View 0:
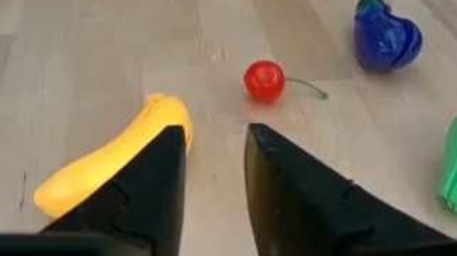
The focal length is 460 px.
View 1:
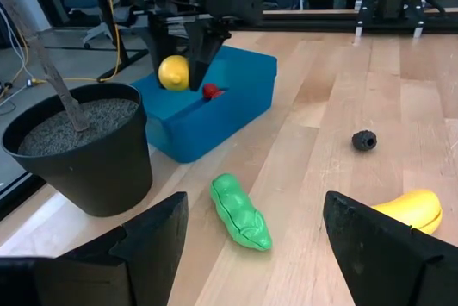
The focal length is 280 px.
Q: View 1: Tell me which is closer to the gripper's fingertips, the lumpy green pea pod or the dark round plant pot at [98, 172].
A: lumpy green pea pod
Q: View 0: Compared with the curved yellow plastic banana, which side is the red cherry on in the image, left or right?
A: right
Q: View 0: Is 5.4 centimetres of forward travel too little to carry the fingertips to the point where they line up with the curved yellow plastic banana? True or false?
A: true
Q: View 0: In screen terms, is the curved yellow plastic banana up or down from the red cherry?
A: down
